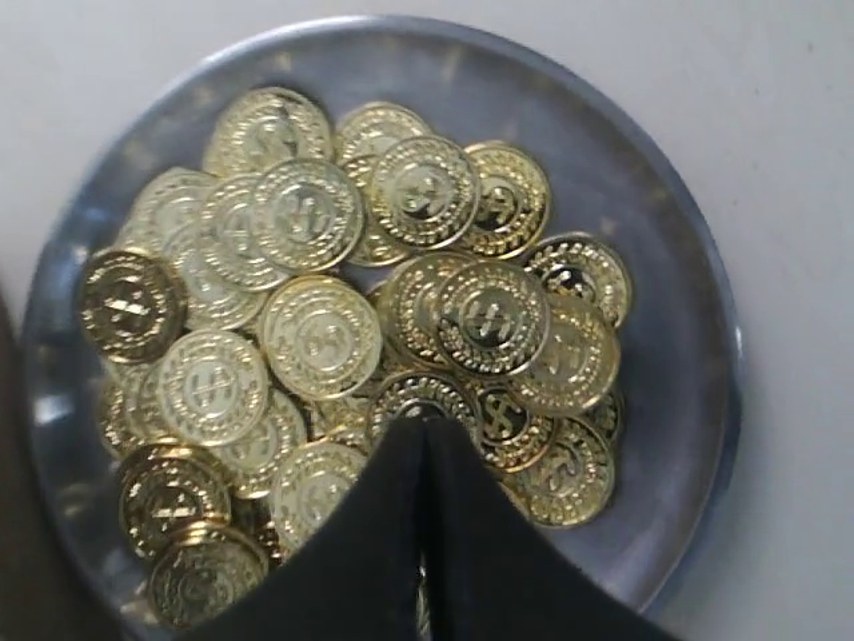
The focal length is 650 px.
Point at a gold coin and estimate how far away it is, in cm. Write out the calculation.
Location: (131, 307)
Opposite edges: (132, 250), (132, 363)
Size in the image = 363 - 250 = 113 px
Physical size ≈ 3.4 cm
Depth = focal length * physical size / size in the image = 650 * 3.4 / 113 = 19.6 cm
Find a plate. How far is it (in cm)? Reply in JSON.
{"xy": [482, 87], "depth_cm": 18.8}
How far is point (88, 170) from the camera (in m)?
0.19
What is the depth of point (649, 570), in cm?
18.3
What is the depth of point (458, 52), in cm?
18.6
